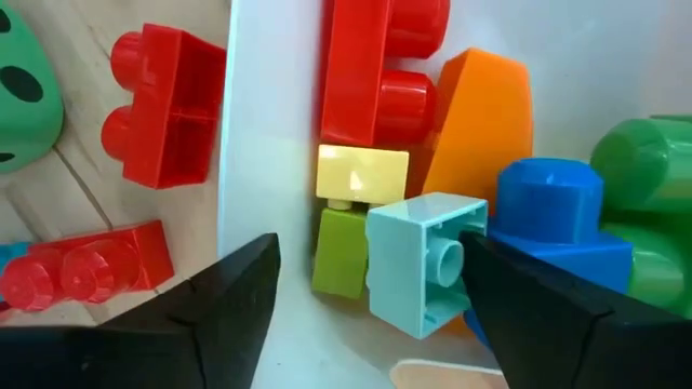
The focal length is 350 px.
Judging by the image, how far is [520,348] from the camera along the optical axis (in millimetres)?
78

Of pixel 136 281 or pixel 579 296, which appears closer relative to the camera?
pixel 579 296

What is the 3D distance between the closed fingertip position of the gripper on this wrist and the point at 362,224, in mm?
14

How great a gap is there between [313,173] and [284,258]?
0.03m

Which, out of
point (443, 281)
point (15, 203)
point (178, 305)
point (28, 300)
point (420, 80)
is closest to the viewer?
point (178, 305)

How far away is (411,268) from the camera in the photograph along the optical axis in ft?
0.30

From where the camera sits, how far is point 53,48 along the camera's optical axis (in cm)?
17.3

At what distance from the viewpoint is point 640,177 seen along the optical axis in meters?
0.10

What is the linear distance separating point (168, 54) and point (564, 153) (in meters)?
0.16

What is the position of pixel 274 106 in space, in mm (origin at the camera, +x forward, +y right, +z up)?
(103, -20, 25)

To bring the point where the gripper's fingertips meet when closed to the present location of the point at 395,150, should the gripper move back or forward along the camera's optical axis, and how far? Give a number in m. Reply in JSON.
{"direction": "forward", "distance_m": 0.020}

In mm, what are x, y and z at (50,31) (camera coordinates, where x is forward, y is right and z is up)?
(172, -145, 79)

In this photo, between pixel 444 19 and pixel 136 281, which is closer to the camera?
pixel 444 19

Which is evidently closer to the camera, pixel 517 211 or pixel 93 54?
pixel 517 211

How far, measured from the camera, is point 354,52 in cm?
10.9

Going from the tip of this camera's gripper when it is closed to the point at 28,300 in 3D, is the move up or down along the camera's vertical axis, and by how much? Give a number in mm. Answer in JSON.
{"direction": "down", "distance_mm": 30}

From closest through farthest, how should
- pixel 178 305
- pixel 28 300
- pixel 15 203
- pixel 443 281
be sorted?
pixel 178 305, pixel 443 281, pixel 28 300, pixel 15 203

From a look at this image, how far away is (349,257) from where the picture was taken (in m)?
0.12

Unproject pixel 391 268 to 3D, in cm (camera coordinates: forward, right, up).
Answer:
(9.8, 1.3, -2.1)

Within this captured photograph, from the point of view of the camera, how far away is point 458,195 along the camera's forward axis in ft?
0.40

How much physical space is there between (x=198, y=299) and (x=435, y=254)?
58 mm

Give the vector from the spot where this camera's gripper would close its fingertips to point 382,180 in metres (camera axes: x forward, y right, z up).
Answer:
(0.010, 0.002, 0.022)

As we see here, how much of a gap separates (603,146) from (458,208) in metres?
0.05

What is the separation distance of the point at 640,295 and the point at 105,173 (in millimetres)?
226

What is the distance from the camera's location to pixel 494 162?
0.12 meters

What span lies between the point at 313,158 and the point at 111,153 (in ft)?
0.30

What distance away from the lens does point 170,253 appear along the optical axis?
18.2 centimetres
